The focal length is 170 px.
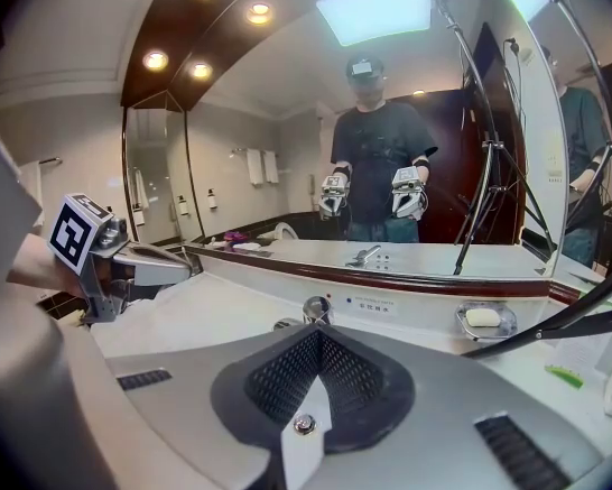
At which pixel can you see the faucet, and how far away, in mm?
(315, 311), 288 mm

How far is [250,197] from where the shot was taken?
1.721m

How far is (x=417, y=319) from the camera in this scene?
11.34 inches

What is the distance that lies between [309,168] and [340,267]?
1779mm

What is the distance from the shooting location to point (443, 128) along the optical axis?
2.916ft

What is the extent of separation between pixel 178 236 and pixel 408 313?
5.275ft

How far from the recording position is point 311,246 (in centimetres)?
101.4

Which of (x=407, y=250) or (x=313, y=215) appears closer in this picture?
(x=407, y=250)

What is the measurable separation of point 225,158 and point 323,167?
1.044 meters

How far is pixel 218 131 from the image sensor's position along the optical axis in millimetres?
1348

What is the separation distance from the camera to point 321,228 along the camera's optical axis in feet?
6.824

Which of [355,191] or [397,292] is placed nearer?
[397,292]

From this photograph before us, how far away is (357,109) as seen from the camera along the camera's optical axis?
70.6 centimetres

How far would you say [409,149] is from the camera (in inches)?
25.13

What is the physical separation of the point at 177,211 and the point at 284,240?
0.907 metres

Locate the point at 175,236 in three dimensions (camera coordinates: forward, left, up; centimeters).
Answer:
(122.9, 108.5, 6.2)

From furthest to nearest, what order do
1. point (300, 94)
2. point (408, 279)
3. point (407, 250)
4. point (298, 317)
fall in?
point (300, 94) > point (407, 250) > point (298, 317) > point (408, 279)

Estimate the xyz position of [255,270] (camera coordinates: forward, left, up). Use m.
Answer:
(0.543, 0.167, -0.085)
